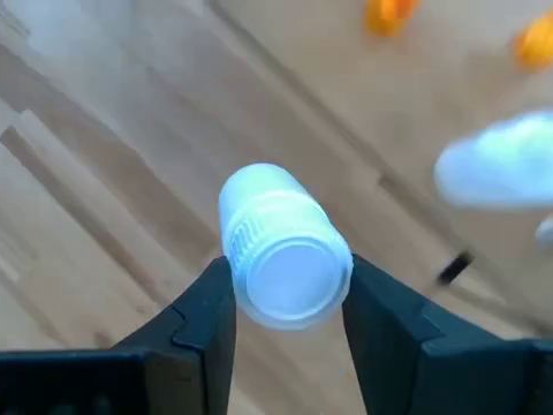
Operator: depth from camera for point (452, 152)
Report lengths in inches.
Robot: 7.8
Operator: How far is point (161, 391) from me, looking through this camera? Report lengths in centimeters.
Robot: 4.2
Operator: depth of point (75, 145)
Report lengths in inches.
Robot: 13.6
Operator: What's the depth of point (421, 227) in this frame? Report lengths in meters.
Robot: 0.346
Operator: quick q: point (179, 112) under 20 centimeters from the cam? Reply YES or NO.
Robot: NO.
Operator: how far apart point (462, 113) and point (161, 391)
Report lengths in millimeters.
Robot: 203
